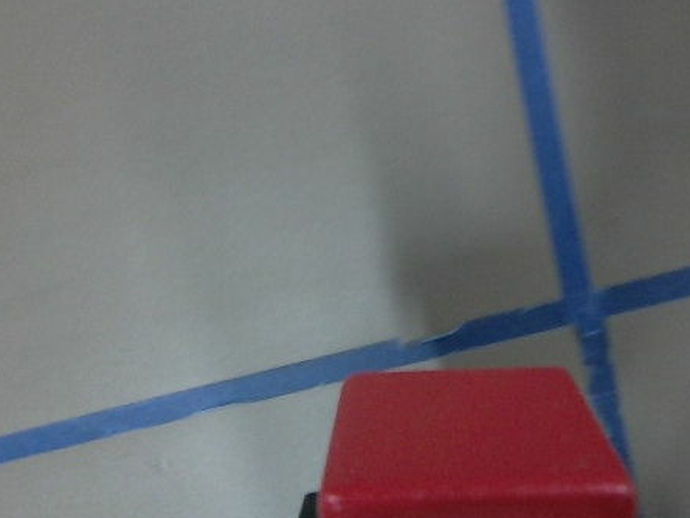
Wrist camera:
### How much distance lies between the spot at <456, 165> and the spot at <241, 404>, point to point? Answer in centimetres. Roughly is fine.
11 cm

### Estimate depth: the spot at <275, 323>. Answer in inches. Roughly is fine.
10 in

